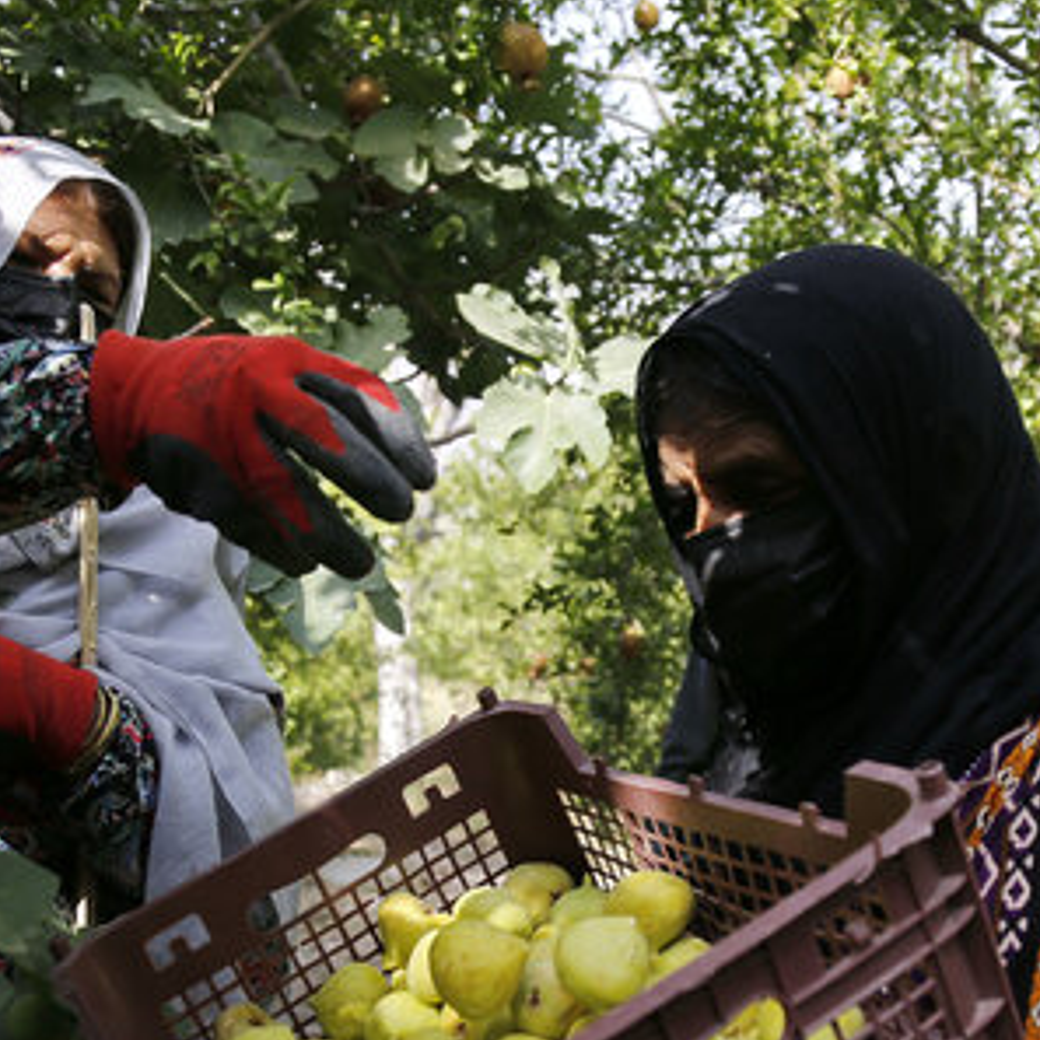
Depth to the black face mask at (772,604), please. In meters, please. about 1.474 m
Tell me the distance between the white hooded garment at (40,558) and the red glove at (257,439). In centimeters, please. about 65.8 cm
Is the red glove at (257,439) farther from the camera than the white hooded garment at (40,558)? no
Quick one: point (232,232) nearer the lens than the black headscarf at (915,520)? no
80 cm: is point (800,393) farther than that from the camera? yes
